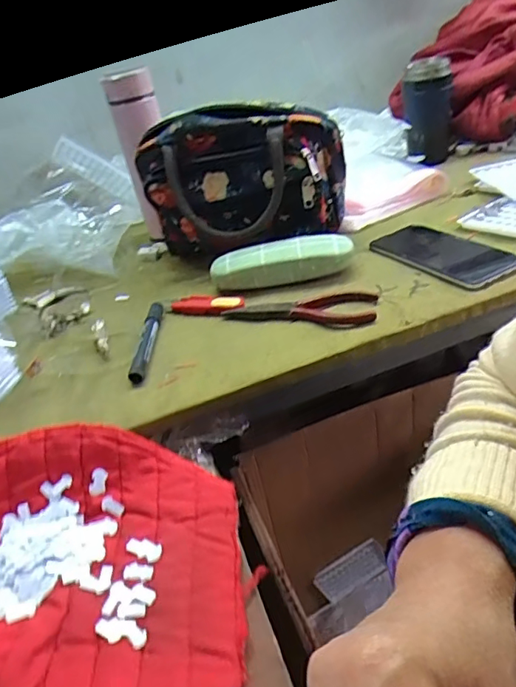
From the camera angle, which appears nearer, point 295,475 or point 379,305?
point 379,305

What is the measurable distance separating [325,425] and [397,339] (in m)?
0.305

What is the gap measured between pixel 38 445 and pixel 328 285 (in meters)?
0.325

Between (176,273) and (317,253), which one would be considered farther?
(176,273)

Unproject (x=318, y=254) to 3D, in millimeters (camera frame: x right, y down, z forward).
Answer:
(66, -96, 570)

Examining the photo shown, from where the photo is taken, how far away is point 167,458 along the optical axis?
0.424 m

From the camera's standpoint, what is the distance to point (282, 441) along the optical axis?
0.740 m

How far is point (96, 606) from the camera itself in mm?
337

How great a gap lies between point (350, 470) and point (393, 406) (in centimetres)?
11.6

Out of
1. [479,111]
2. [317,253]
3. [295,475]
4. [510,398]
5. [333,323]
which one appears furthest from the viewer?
[479,111]

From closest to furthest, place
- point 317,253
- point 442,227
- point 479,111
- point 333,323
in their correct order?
point 333,323
point 317,253
point 442,227
point 479,111

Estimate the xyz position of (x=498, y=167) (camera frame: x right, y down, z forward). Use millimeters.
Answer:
(341, -250, 750)

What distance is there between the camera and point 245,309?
0.542m

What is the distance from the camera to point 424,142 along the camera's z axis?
2.879ft

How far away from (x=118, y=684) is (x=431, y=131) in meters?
0.859

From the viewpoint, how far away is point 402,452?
2.675ft

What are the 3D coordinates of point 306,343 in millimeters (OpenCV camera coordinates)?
(44, 0, 482)

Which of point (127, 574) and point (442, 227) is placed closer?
point (127, 574)

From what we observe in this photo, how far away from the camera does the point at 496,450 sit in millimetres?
305

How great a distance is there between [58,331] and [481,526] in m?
0.495

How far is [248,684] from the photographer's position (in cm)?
28.7

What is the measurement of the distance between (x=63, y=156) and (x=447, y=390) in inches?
28.73

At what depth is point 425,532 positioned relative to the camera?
260 millimetres
